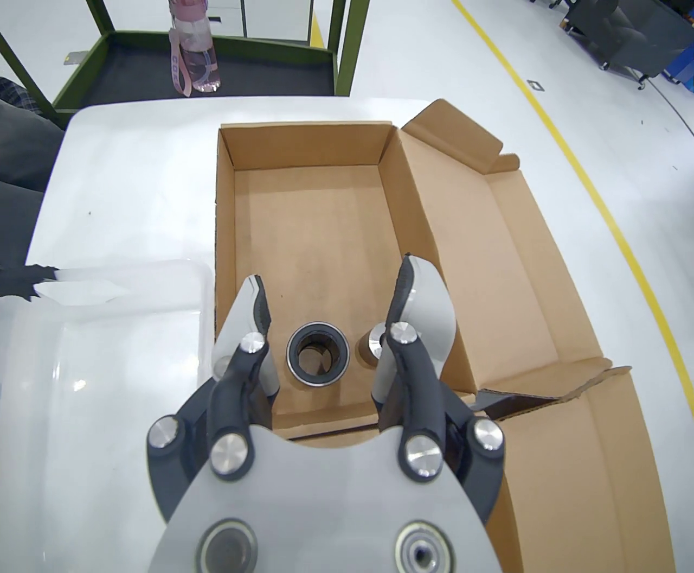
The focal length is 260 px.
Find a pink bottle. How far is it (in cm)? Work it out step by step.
Pixel: (190, 59)
Edges: (170, 49), (213, 42)
Size in the image = sqrt((213 - 170)^2 + (49 - 42)^2) = 44 px
True size: about 10.1 cm
Distance = focal length * true size / size in the image = 260 * 10.1 / 44 = 59.7 cm
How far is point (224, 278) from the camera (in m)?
0.246
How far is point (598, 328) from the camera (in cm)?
104.6
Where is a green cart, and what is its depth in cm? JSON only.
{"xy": [271, 78], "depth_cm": 69.2}
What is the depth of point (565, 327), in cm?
34.1
